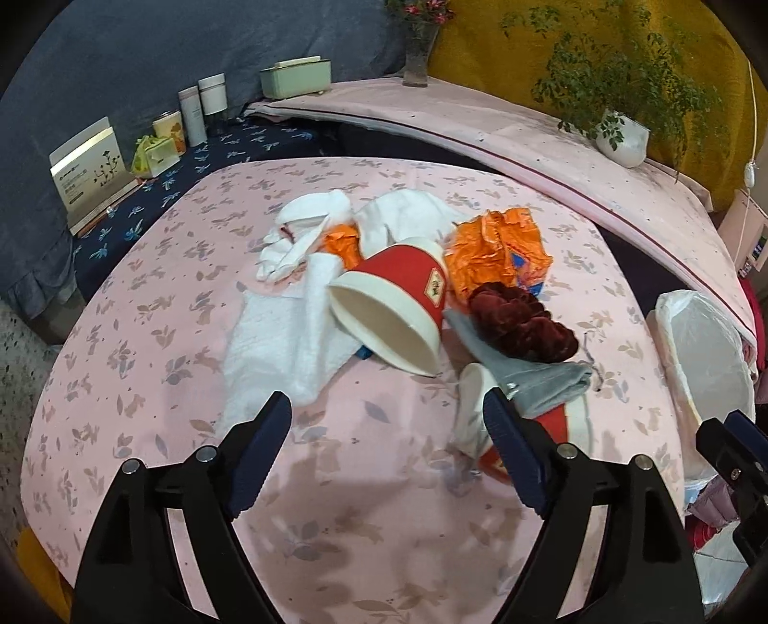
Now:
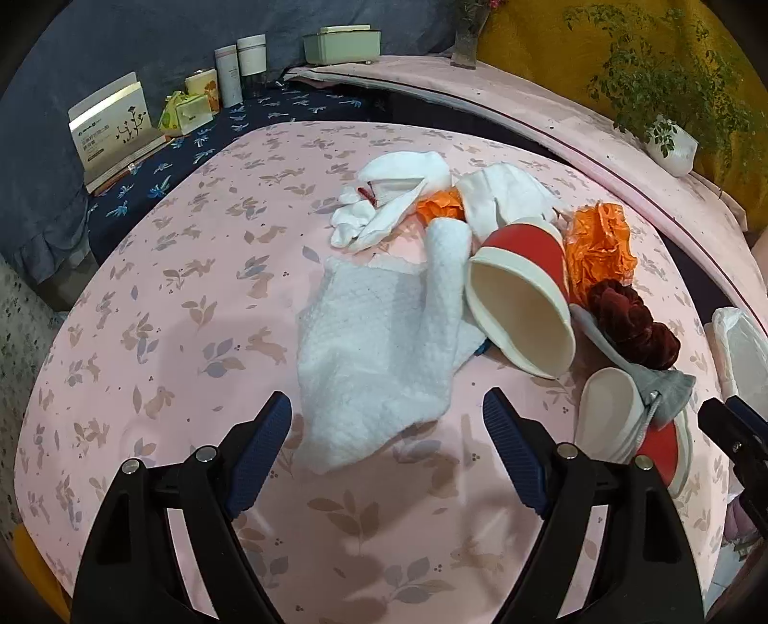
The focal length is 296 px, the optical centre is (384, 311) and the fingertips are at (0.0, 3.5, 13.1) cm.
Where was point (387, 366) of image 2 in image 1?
[284, 369]
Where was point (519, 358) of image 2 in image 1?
[397, 360]
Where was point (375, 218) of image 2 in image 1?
[288, 253]
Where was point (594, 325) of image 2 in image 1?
[466, 326]
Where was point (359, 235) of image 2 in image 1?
[275, 269]
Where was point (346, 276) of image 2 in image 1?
[254, 304]
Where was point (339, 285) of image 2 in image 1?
[250, 311]
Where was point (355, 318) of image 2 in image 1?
[261, 335]
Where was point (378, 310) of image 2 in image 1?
[278, 328]
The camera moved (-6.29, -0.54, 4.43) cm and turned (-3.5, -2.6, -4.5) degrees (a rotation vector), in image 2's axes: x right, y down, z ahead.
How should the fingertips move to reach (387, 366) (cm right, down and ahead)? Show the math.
Match in image 1: (284, 369)
Lens distortion: too large to triangulate
Depth by eye ≈ 13.7 cm
Right of the camera = (x - centre x) * depth / focal length = (387 - 384) * 13.7 / 296 = 0.1 cm
Down from the camera = (y - centre y) * depth / focal length = (366 - 311) * 13.7 / 296 = 2.5 cm
From the fingertips = (right, down, depth) - fingertips = (0.1, 2.5, 13.7) - (0.0, 3.5, 13.1) = (0.1, -1.0, 0.6) cm
Between the fingers? maybe
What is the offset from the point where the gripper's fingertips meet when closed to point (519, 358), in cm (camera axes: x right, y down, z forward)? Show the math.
Match in image 1: (397, 360)
Lens distortion: too large to triangulate
Depth by eye ≈ 15.7 cm
Right of the camera ≈ 7.8 cm
Down from the camera ≈ 2.7 cm
From the fingertips = (right, down, depth) - fingertips = (7.8, 2.7, 15.7) - (0.0, 3.5, 13.1) = (7.8, -0.8, 2.6) cm
Between the fingers? no
